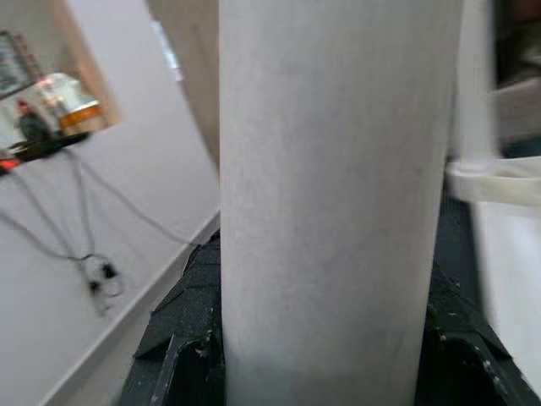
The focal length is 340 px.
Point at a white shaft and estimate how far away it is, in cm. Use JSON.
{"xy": [336, 86], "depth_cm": 5.2}
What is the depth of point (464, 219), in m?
0.36
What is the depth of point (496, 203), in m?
0.32
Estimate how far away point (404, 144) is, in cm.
5.4
